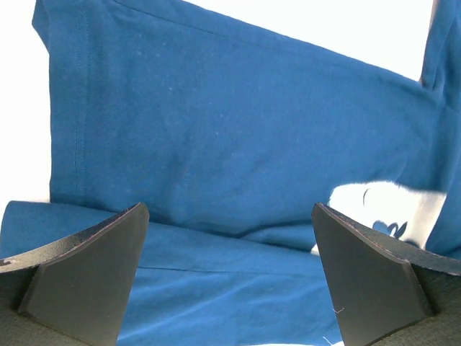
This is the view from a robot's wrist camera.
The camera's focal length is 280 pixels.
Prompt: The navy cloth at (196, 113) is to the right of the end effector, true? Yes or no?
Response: no

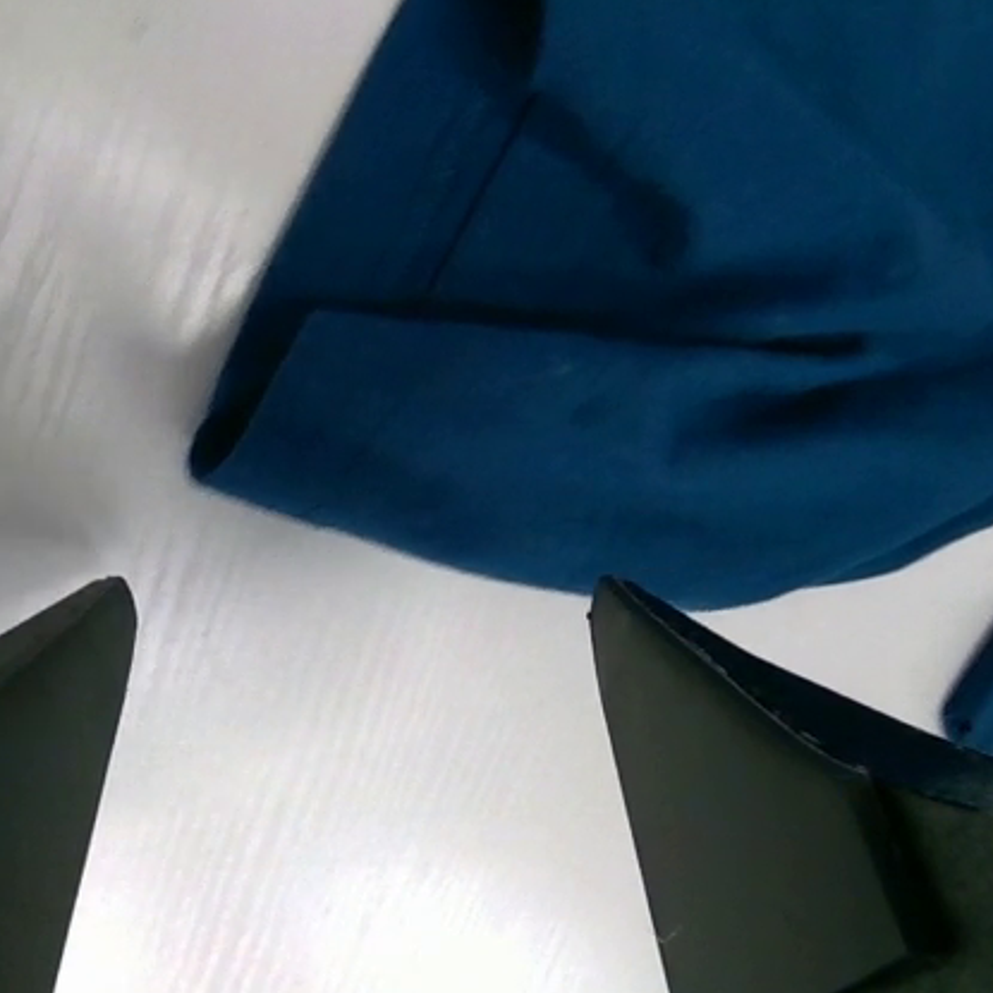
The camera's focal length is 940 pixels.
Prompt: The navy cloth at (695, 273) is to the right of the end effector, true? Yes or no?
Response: yes

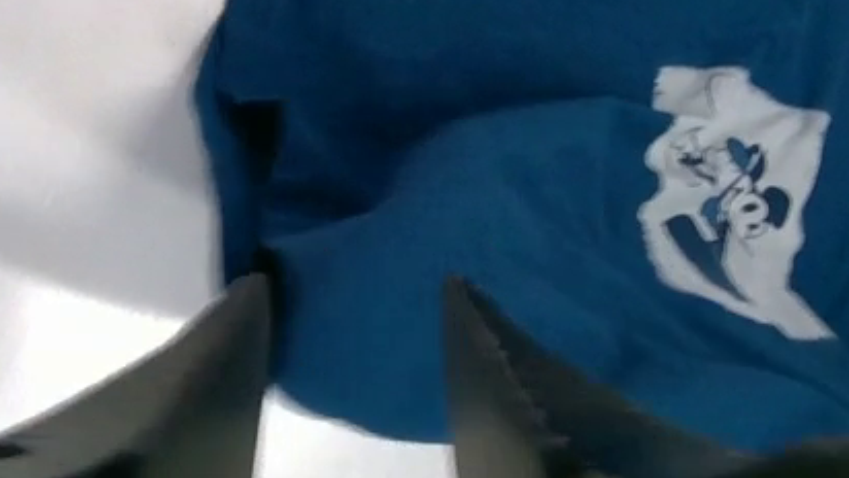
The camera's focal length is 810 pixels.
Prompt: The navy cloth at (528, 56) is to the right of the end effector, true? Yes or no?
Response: yes

